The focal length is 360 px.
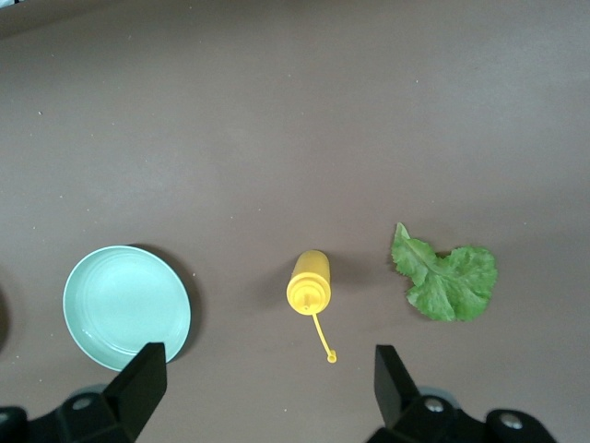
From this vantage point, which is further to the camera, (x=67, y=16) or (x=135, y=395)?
(x=67, y=16)

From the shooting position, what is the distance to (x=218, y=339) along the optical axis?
55.1 centimetres

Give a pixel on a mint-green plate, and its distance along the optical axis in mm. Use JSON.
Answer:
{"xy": [125, 305], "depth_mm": 550}

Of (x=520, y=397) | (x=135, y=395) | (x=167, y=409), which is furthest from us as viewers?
(x=167, y=409)

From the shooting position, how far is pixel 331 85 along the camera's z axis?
0.487 meters

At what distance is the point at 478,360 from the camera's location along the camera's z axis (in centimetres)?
52.1

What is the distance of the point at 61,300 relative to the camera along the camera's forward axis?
566mm

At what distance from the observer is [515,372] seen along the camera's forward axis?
51.9 centimetres

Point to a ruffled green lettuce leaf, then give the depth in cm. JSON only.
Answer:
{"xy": [447, 277], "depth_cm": 49.8}

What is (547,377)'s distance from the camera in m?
0.516

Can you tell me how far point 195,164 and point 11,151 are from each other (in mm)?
291

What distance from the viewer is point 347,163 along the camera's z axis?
1.638 feet

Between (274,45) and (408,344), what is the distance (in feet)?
1.538

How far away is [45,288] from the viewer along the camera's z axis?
0.565 m

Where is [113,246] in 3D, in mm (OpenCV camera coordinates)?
(-267, 35, 516)

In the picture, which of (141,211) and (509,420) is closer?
(509,420)

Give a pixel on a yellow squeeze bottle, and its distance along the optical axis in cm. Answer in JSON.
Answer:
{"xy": [309, 281], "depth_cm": 37.6}

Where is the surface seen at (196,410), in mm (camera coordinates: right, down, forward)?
(-162, 302, 571)

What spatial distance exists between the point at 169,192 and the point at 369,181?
292 mm

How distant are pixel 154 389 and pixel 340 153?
41.1 centimetres
